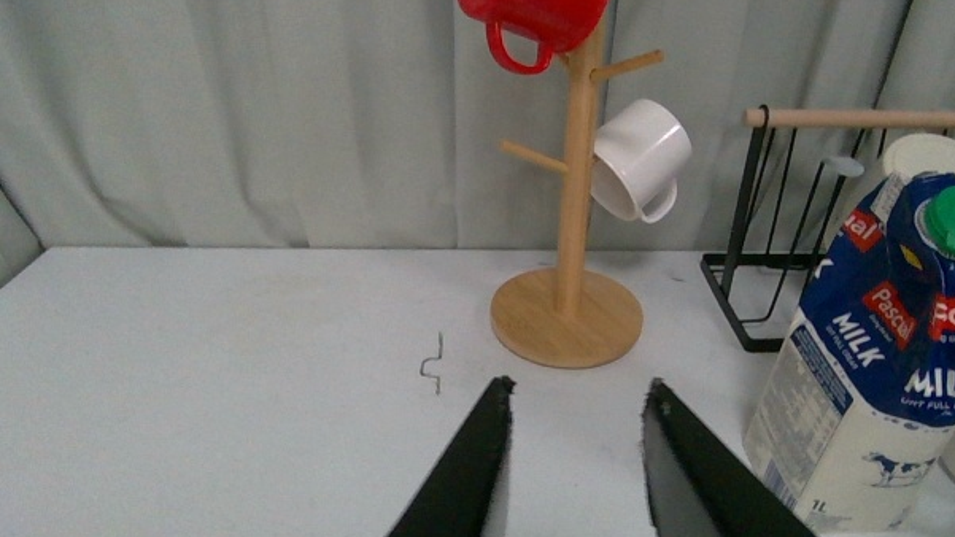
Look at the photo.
Q: If the end effector travels 41 cm straight along where it's pointed, does it stop short of the milk carton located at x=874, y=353? (Y/N)
A: N
Q: How far should you strafe to line up with the milk carton? In centimetres, please.
A: right: 17.1 cm
